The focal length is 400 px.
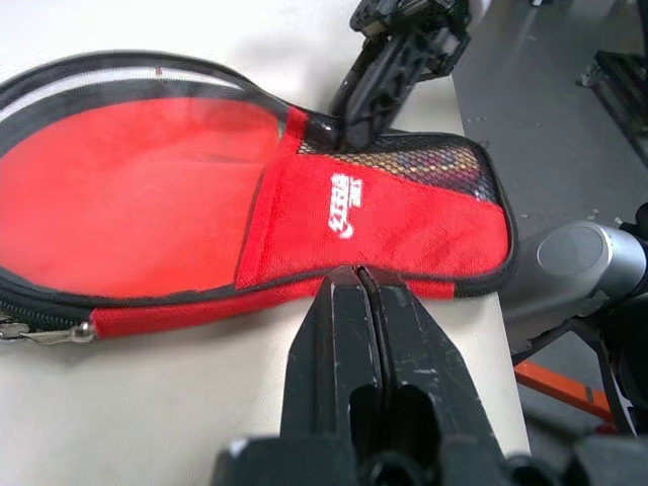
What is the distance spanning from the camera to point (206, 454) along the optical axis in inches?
5.54

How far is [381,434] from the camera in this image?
2.57 inches

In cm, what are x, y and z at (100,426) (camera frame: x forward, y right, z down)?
(14.2, -8.0, 6.6)

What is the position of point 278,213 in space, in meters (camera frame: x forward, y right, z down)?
(0.183, -0.021, -0.014)

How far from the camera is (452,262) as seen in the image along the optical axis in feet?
0.609

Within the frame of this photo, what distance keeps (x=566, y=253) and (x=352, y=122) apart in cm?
24.7

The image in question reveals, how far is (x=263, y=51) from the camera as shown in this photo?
0.316 meters

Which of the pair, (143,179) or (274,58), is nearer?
(143,179)

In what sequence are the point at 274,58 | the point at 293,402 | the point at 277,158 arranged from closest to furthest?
1. the point at 293,402
2. the point at 277,158
3. the point at 274,58

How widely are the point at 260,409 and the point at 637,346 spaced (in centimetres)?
32.2

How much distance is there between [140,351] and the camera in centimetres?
15.6

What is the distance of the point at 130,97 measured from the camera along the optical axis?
0.708ft

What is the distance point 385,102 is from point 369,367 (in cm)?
18.7

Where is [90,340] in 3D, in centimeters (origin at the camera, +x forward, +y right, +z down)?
(15.4, -9.1, 3.8)

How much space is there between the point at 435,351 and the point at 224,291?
0.360ft

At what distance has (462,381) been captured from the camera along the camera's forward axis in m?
0.063

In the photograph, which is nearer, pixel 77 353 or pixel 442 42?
pixel 77 353

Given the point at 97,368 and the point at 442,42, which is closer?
the point at 97,368

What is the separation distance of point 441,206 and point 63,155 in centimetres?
18.9

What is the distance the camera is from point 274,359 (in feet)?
0.522

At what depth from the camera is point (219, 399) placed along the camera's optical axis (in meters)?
0.150

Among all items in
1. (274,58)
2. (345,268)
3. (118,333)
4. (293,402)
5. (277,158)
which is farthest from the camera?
(274,58)

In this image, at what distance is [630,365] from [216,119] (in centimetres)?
36.8
